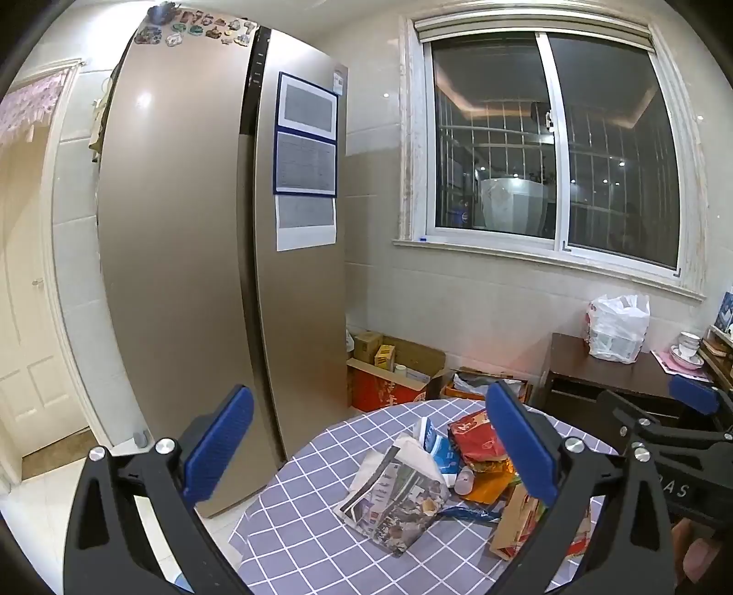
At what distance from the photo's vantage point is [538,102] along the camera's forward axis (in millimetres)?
911

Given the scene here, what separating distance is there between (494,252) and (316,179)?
0.79 metres

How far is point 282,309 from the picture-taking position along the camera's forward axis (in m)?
0.93

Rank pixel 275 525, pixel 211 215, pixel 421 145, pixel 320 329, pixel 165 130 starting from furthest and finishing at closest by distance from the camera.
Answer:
pixel 421 145
pixel 320 329
pixel 211 215
pixel 165 130
pixel 275 525

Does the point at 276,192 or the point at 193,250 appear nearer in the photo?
the point at 193,250

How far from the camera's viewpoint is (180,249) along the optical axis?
0.60 metres

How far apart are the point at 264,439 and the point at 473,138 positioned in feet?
5.53

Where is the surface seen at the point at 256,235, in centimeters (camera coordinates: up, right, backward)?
(21.0, -33.7, -78.8)

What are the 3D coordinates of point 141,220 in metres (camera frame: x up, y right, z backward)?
(0.204, -0.547, -0.495)

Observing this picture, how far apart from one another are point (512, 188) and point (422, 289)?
0.69 meters

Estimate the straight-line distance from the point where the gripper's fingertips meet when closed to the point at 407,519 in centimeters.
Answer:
25.3

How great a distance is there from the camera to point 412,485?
29.4 centimetres

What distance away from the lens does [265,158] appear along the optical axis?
0.74 meters

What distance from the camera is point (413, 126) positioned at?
1210 mm

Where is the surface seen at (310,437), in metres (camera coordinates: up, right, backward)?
(-0.607, -0.262, -1.177)

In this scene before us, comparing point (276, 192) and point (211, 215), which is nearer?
point (211, 215)

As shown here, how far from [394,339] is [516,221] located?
2.972 feet

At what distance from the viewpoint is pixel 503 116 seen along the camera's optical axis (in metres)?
1.06

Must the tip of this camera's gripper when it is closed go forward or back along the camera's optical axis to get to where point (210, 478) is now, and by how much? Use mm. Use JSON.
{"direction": "back", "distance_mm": 63}

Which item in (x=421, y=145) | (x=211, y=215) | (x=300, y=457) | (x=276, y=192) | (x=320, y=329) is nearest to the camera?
(x=300, y=457)

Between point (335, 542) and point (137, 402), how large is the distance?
665 millimetres

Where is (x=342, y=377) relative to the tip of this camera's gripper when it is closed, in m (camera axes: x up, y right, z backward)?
(-0.311, -0.121, -1.180)

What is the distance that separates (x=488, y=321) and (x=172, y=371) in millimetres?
1259

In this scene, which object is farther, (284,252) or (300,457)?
(284,252)

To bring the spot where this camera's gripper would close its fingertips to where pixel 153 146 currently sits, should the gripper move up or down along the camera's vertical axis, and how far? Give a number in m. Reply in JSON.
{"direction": "up", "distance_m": 0.425}

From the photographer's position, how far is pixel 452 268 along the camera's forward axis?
1284mm

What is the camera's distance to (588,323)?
84.3cm
